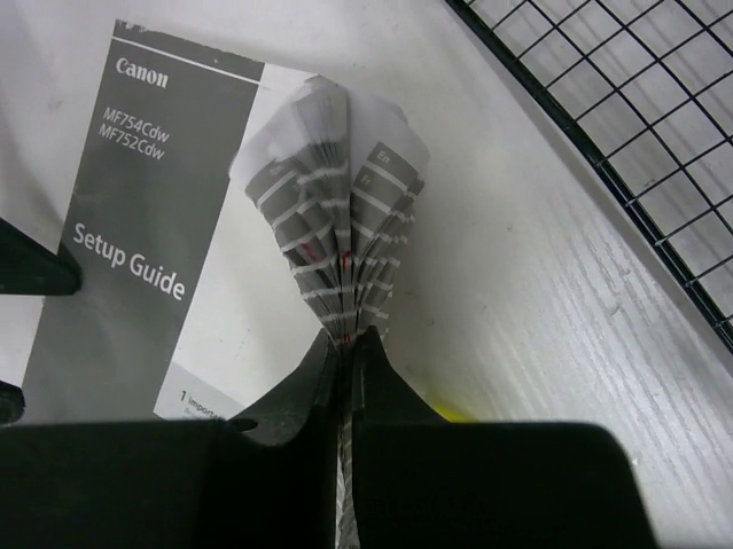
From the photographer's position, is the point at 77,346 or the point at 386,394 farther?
the point at 77,346

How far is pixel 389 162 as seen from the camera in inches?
5.28

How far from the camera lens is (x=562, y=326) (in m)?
0.150

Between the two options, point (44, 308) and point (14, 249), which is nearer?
point (14, 249)

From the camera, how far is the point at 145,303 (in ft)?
0.653

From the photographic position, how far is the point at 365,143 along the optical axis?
0.133 meters

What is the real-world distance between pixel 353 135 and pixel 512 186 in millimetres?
58

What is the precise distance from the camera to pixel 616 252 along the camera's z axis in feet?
0.471

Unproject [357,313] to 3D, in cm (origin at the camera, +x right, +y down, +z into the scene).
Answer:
(-0.3, 1.1, 13.1)

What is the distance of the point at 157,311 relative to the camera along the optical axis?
197mm

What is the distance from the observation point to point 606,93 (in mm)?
142

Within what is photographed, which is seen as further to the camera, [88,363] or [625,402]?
[88,363]

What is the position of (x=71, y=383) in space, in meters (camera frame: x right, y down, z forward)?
(-0.144, 0.053, 0.220)

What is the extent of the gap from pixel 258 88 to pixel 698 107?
0.149 m

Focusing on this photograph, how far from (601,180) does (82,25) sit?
0.234 metres

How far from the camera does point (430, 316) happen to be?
0.538 ft

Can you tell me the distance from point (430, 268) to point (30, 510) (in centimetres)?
14.2
